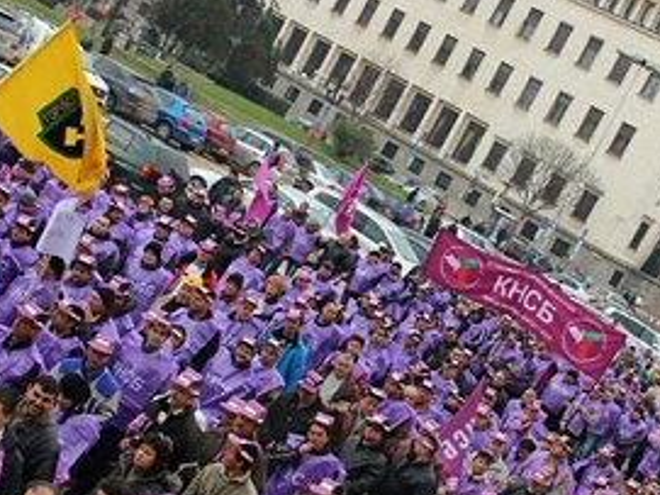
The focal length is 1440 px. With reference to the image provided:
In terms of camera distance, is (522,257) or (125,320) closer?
(125,320)

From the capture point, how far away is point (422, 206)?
63.1 metres

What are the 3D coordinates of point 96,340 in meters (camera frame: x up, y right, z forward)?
(-0.63, -1.59, 9.85)

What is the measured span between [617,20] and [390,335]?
6315 centimetres

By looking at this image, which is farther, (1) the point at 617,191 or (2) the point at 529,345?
(1) the point at 617,191

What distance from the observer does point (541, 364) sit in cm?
2311

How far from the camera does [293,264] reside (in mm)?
23779

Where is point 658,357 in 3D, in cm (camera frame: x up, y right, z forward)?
(-337, 1010, 4405)

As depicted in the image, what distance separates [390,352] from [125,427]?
289 inches

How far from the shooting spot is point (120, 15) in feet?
228

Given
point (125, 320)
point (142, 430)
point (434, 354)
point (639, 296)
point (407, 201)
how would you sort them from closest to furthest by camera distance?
1. point (142, 430)
2. point (125, 320)
3. point (434, 354)
4. point (407, 201)
5. point (639, 296)

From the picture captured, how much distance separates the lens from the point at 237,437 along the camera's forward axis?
9.15m

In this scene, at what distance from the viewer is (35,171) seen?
16.4 m

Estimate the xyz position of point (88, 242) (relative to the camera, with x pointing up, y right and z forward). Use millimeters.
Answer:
(40, -2168, 13045)

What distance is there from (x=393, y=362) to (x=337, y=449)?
5.19 meters

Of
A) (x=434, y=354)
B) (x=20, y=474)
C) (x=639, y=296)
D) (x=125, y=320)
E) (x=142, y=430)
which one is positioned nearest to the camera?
(x=20, y=474)

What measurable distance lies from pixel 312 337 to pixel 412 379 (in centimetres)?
140

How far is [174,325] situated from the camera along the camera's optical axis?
11.8 metres

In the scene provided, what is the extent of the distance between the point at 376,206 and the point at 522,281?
27063 mm

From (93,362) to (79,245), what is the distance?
10.5 feet

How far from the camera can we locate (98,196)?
16.6 m

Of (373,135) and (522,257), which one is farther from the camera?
(373,135)

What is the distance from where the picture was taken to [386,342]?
1780cm
